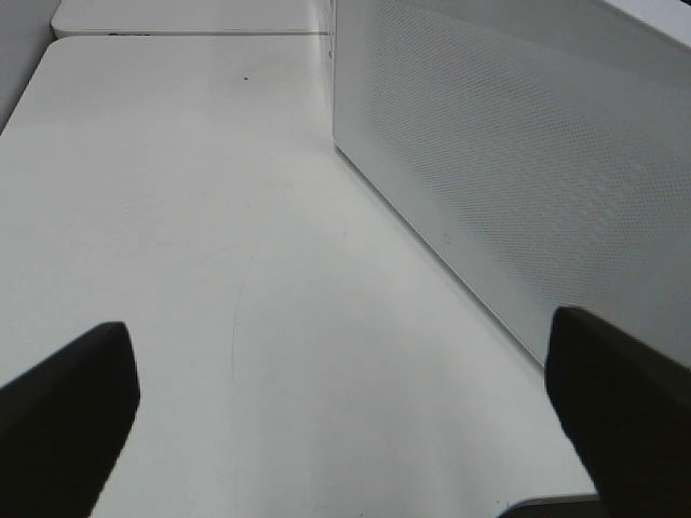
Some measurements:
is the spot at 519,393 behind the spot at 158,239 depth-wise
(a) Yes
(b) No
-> (b) No
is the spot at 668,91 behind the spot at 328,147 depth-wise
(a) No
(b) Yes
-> (a) No
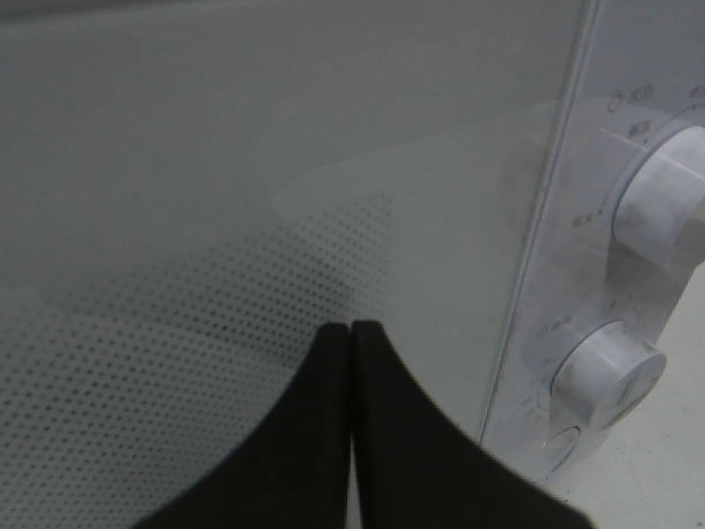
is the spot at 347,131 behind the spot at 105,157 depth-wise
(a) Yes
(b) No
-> (a) Yes
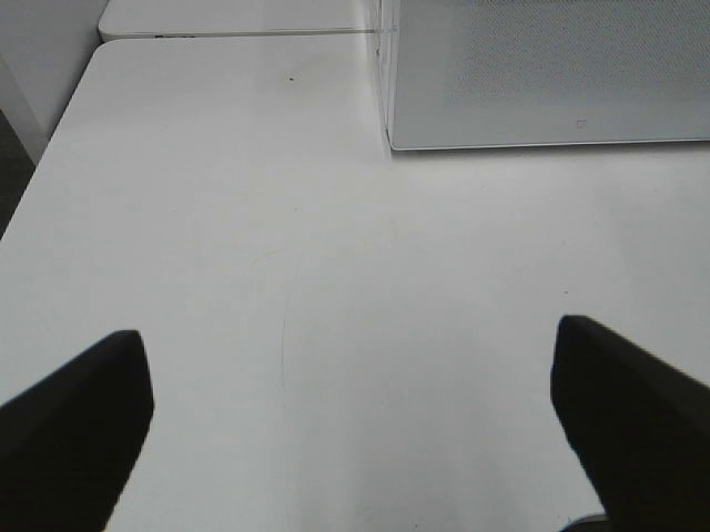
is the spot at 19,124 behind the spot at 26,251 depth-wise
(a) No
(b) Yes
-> (b) Yes
